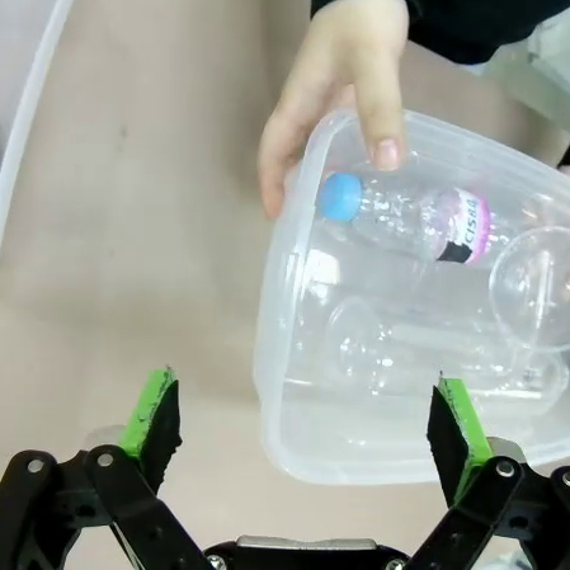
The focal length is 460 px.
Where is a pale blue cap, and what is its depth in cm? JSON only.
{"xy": [339, 196], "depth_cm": 28.9}
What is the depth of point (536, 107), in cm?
169.8
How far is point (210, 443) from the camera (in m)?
0.371
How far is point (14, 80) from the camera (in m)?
0.302
